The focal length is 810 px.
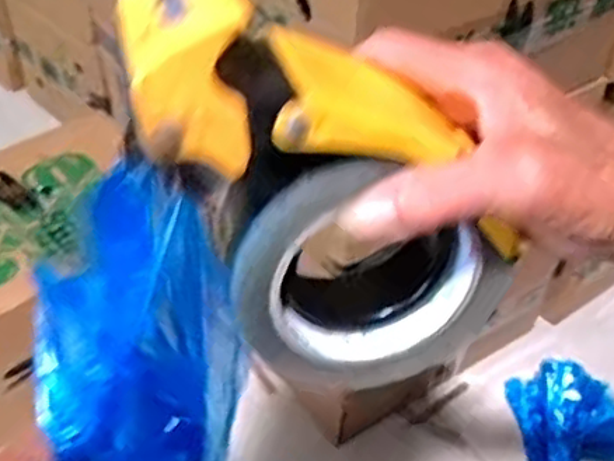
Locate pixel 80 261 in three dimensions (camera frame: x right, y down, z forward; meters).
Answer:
(-0.077, 0.011, 0.282)

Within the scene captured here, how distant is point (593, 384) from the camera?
862mm

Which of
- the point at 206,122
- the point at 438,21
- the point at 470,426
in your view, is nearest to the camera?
the point at 206,122

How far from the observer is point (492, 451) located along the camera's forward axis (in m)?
0.847

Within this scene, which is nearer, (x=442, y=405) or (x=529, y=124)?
(x=529, y=124)

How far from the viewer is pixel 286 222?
0.946ft

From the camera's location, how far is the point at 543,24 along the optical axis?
598 millimetres

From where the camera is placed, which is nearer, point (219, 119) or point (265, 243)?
point (219, 119)

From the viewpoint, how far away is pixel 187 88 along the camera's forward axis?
9.01 inches

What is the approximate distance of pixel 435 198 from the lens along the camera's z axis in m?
0.269

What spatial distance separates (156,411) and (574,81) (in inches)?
21.65

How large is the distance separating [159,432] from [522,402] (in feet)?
2.102

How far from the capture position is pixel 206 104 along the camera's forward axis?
9.23 inches

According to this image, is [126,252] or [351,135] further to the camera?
[126,252]

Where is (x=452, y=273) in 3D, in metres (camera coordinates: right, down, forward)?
(0.059, 0.018, 0.329)

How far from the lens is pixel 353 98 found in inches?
10.64

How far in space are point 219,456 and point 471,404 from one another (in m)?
0.572

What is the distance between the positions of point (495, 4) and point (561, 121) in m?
0.309

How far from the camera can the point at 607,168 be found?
0.280 meters

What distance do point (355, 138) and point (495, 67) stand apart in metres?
0.068

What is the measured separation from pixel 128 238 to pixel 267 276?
52 millimetres

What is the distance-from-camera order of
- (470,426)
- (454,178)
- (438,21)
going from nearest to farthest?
1. (454,178)
2. (438,21)
3. (470,426)

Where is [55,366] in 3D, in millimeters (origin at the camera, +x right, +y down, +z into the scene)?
(-92, 50, 302)
